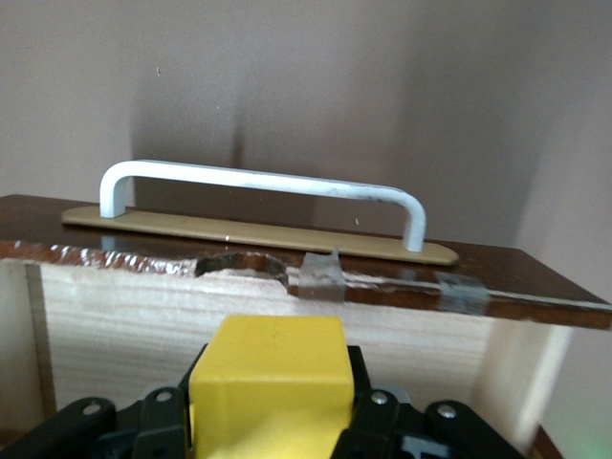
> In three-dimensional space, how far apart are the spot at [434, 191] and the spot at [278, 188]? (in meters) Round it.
That's roughly 0.20 m.
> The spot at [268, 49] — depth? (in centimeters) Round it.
The spot at [268, 49] sits about 30 cm away.
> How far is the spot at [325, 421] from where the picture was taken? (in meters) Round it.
About 0.11 m.
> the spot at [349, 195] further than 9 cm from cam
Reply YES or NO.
YES
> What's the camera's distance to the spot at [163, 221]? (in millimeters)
Around 197 mm.
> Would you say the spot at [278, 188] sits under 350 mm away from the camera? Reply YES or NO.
YES
